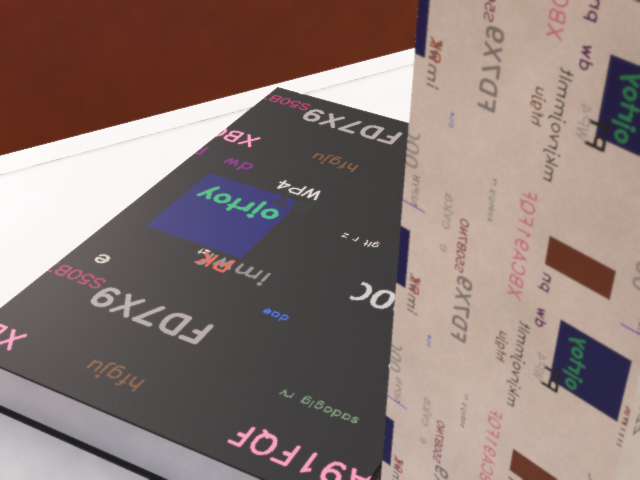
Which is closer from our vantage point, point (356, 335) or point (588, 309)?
point (588, 309)

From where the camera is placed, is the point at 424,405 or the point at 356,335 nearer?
the point at 424,405

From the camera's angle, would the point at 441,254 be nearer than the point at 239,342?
Yes

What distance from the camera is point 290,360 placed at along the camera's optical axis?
0.343 metres

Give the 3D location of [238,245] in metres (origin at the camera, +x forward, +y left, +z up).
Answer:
(0.392, 0.028, -0.002)

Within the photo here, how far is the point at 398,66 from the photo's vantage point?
0.556 m

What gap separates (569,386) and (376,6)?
1.104m

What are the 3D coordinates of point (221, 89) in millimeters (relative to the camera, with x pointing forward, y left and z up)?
(1190, 104, 159)

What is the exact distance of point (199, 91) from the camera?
1173 millimetres

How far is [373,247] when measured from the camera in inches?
15.48

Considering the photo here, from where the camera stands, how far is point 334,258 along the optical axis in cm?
38.7

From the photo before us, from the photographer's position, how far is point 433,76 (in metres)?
0.206

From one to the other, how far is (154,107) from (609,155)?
0.994 metres

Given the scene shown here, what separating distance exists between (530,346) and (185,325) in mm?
164

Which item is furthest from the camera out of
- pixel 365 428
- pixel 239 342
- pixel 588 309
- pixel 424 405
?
pixel 239 342

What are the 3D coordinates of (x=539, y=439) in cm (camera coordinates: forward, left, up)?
(22.3, -4.3, -4.0)

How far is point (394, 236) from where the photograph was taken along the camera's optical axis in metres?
0.399

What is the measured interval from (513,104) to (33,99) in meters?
0.916

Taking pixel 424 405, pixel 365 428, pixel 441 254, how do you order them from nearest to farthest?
pixel 441 254
pixel 424 405
pixel 365 428

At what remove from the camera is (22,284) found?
1.331 ft

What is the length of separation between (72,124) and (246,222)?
2.393ft

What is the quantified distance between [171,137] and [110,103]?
0.637m

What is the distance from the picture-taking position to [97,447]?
0.339 meters
